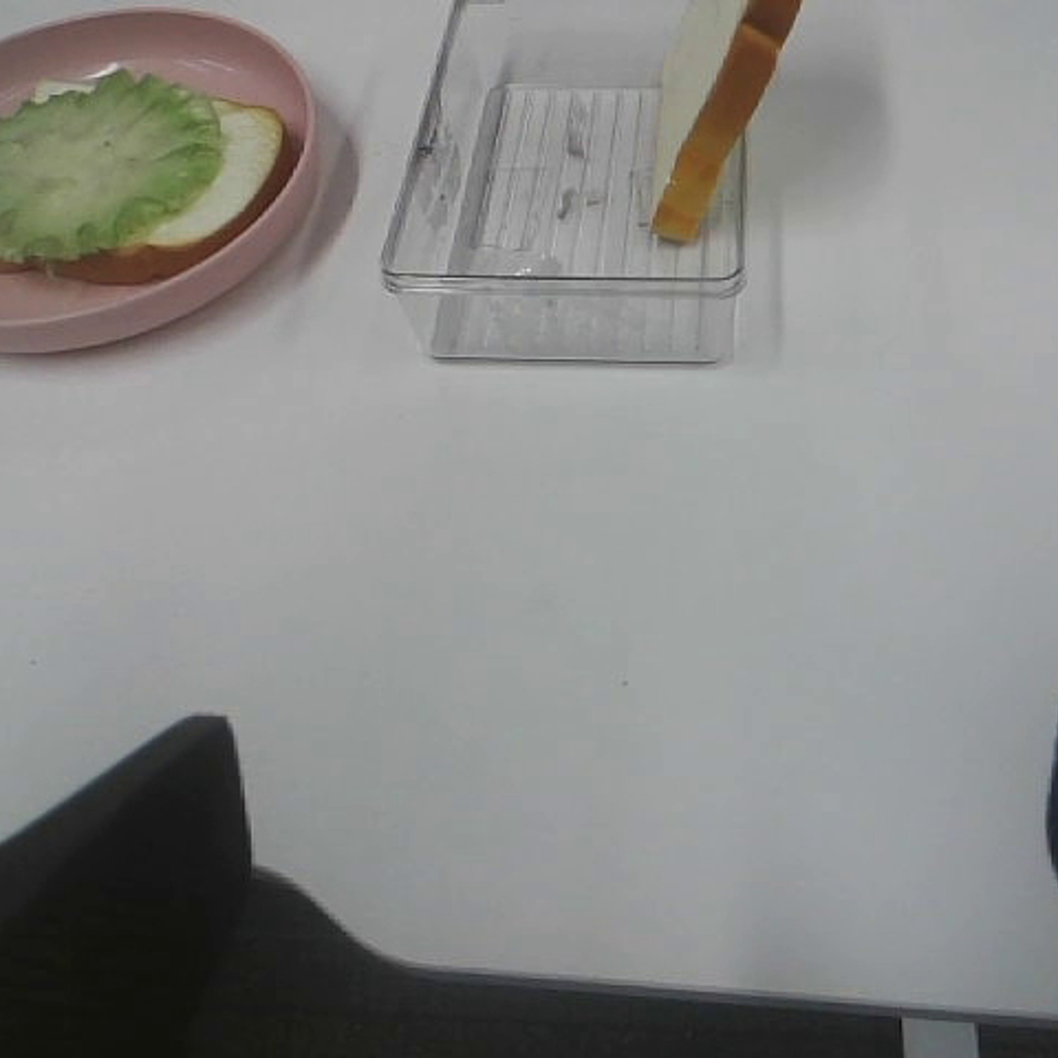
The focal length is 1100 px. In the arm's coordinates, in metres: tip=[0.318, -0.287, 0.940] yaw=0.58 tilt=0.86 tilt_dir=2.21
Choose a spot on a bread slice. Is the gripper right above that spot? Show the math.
Bread slice: pixel (258, 159)
Going straight down, the gripper lands at: (653, 962)
Offset right in the image ≈ -0.160 m
Offset up in the image ≈ 0.312 m
Image right, in the arm's axes = (cos(yaw), sin(yaw)) = (cos(0.58), sin(0.58)) = (0.836, 0.548)
Image up, in the arm's axes = (-sin(yaw), cos(yaw)) = (-0.548, 0.836)
Move = offset right * image right + offset up * image up = -0.160 * (0.836, 0.548) + 0.312 * (-0.548, 0.836) = (-0.305, 0.173) m
Goal = tip + move = (0.318, -0.287) + (-0.305, 0.173) = (0.013, -0.114) m
Length of the move = sqrt((-0.305)^2 + 0.173^2) = 0.351 m
Lined up (within 0.02 m)? 0.351 >= 0.02, so no
